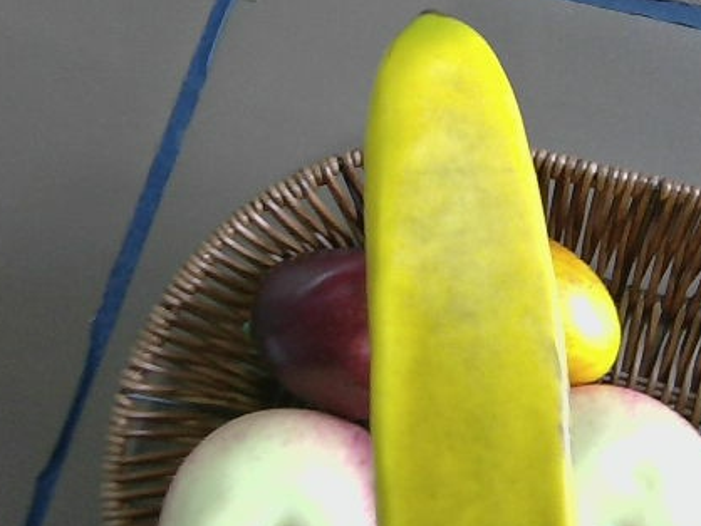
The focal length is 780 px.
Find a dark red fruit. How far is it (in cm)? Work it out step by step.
Location: (309, 315)
Endpoints: (311, 253), (311, 402)
Apparent span = 402 - 253 = 149 px
Actual span ~ 4.9 cm
Depth = focal length * actual span / apparent span = 780 * 4.9 / 149 = 25.7 cm
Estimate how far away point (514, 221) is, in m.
0.125
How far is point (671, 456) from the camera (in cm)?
21.6
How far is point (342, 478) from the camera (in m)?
0.226
